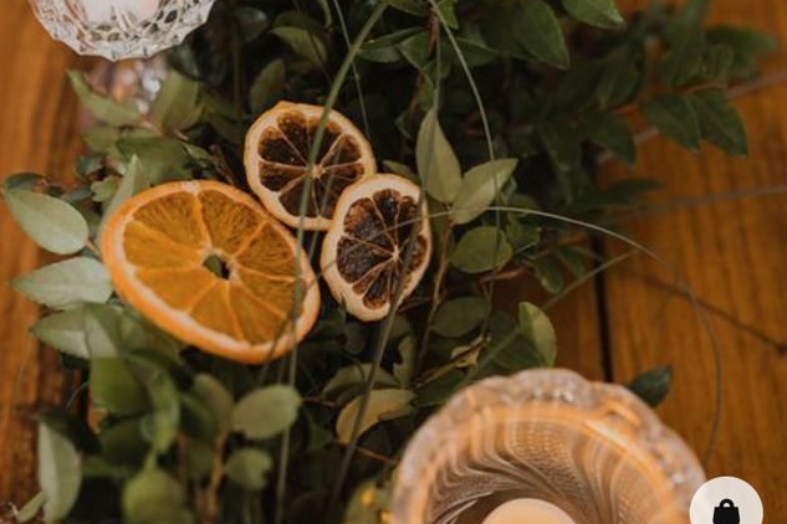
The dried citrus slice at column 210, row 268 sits sixty-one centimetres from the camera.
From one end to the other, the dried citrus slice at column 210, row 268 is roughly seven centimetres.
